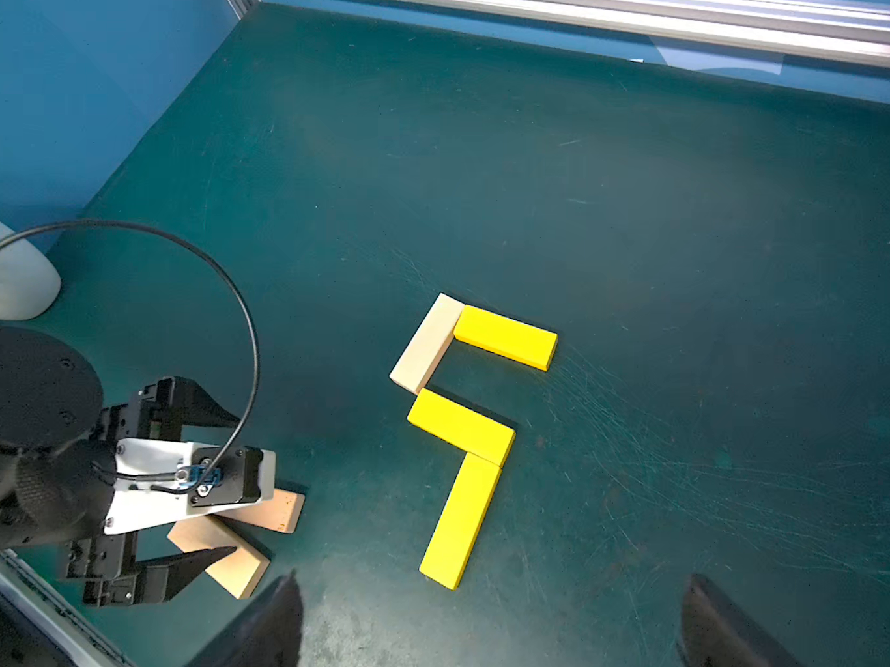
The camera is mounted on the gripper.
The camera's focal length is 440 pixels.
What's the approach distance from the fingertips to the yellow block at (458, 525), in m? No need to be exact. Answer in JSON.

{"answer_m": 0.20}

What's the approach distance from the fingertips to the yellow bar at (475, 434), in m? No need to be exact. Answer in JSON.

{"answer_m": 0.24}

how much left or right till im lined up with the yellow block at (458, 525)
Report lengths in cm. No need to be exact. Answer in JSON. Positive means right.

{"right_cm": -2}

